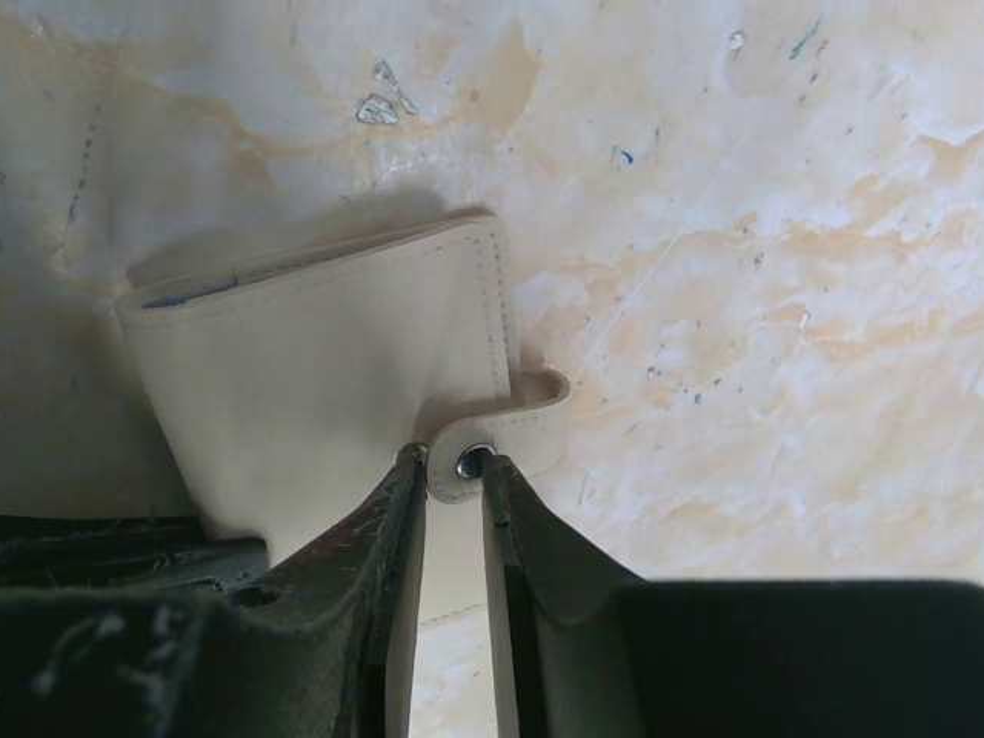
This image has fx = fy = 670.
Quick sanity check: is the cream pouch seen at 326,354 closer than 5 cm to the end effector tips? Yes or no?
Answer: Yes
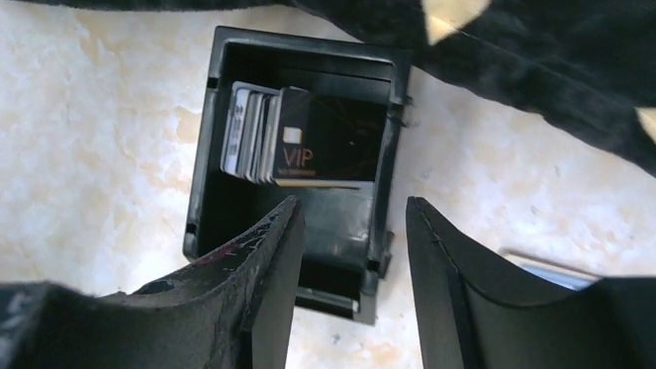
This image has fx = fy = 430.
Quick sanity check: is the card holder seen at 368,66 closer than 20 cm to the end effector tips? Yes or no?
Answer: Yes
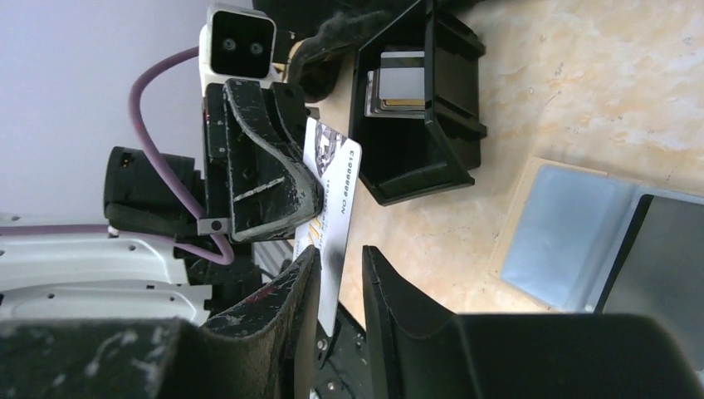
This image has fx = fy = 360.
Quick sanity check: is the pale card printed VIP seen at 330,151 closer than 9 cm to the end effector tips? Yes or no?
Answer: Yes
